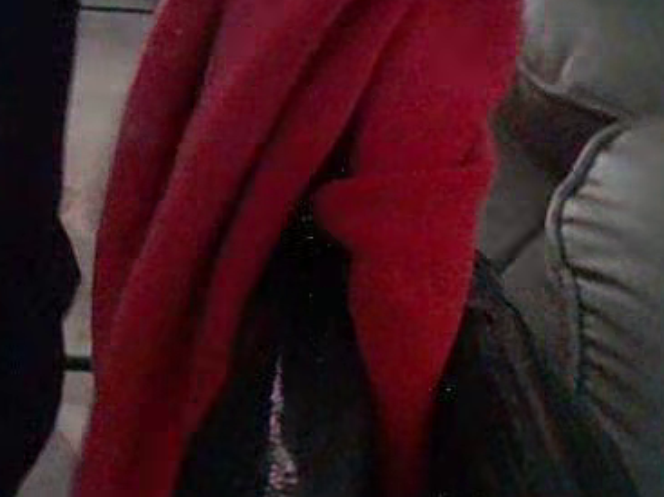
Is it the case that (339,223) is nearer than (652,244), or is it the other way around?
(339,223)

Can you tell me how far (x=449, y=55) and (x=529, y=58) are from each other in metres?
0.335

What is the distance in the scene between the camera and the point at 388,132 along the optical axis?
69 mm

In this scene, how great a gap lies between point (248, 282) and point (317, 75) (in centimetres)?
2.2

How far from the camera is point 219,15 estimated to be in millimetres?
78

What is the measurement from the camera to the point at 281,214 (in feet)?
0.241

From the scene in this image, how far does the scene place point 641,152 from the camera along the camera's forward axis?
301 mm

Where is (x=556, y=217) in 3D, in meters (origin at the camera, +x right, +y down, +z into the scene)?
(0.102, -0.014, 0.334)

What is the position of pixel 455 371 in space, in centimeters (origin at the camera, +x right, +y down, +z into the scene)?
(1.1, 1.1, 6.4)

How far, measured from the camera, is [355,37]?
69 mm

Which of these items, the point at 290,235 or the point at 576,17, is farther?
the point at 576,17

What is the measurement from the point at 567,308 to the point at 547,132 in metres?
0.105

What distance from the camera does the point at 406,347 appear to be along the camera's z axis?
6.4cm

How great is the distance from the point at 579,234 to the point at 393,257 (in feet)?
0.870

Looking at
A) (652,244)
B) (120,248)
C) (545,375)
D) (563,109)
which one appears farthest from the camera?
(563,109)

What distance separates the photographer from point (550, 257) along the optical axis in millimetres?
329

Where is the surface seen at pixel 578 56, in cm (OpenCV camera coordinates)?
(12.3, -9.6, 36.5)

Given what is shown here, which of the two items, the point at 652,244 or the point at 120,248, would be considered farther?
the point at 652,244

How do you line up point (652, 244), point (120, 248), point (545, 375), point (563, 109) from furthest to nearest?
point (563, 109) > point (652, 244) > point (120, 248) > point (545, 375)

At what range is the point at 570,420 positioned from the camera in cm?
6.2

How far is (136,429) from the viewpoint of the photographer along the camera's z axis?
88 mm

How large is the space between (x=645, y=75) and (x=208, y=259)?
1.068ft

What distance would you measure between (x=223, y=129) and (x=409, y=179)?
0.76 inches
